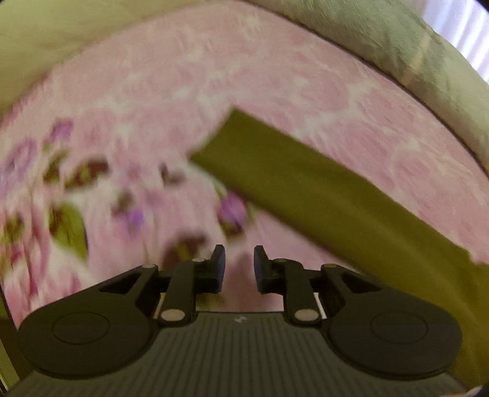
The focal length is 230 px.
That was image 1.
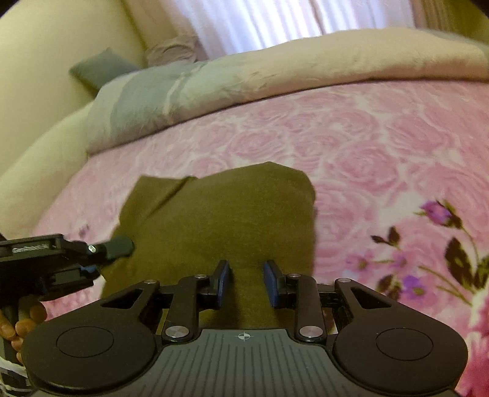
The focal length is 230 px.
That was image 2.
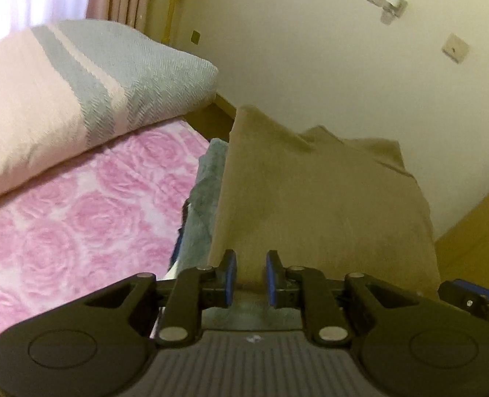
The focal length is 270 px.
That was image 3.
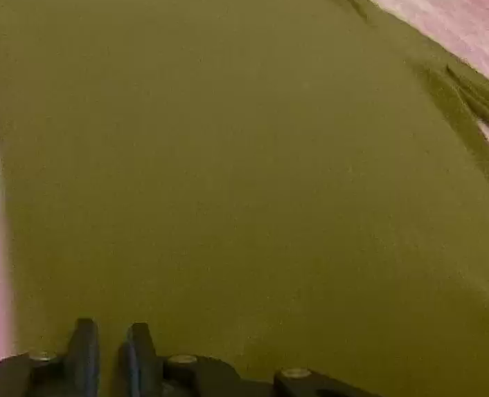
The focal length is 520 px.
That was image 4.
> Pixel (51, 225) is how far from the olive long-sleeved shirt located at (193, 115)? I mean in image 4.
My estimate is 101 mm.
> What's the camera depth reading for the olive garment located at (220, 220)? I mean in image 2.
It's 165 mm away.
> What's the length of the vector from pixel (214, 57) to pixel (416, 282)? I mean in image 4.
169 mm or so.
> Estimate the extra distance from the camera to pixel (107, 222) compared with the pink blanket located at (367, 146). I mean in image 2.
My estimate is 106 mm.
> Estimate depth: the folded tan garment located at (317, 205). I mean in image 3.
Depth: 248 mm.
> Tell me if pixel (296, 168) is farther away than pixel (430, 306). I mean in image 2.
Yes.
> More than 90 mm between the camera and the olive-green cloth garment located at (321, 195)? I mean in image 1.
Yes.
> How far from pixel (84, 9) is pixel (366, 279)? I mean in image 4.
roughly 216 mm
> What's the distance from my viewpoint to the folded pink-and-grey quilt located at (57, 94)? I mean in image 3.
Looks like 463 mm.
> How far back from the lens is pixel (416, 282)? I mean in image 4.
Estimated at 243 mm.
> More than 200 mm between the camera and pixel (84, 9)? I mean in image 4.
Yes.
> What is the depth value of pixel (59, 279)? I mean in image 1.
Its depth is about 157 mm.
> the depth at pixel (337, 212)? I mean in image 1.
Around 208 mm.
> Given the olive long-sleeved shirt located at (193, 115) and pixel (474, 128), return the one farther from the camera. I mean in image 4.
Pixel (474, 128) is farther.
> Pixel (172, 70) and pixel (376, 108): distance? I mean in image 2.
Roughly 888 mm in a straight line.
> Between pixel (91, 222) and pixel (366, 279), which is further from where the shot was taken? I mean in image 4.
I think pixel (366, 279).
